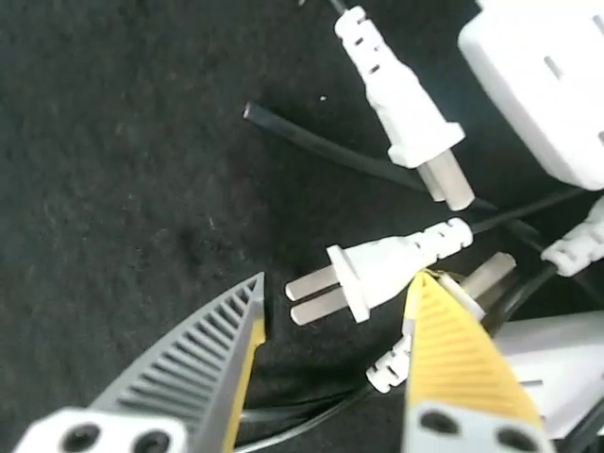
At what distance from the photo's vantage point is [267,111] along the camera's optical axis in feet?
0.38

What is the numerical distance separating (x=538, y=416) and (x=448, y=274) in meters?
0.06

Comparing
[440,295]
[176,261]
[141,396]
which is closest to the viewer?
[141,396]

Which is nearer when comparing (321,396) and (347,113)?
(347,113)

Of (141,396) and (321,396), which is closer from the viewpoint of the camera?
(141,396)

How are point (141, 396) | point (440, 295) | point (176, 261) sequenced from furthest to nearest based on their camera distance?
point (176, 261) > point (440, 295) > point (141, 396)

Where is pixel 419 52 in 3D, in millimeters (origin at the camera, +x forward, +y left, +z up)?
(113, -34, 44)

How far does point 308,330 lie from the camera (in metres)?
0.14

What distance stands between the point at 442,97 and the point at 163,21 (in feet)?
0.25

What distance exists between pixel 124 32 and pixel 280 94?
0.04m

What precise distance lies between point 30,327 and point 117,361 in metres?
0.03

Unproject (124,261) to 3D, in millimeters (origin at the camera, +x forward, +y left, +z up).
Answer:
(132, 51, -13)

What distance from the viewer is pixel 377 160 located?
0.396ft

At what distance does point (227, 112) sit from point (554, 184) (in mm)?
95

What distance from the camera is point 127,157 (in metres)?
0.12

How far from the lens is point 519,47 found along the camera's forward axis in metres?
0.10

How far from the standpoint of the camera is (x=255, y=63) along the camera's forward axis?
115mm

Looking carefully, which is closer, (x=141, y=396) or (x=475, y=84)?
(x=141, y=396)

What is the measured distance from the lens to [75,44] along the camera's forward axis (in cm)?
11.4

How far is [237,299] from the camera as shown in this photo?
0.369 ft

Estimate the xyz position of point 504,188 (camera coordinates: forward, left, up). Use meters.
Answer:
(0.123, -0.061, 0.009)

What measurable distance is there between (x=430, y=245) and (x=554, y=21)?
59 millimetres

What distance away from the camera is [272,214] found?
12.7cm
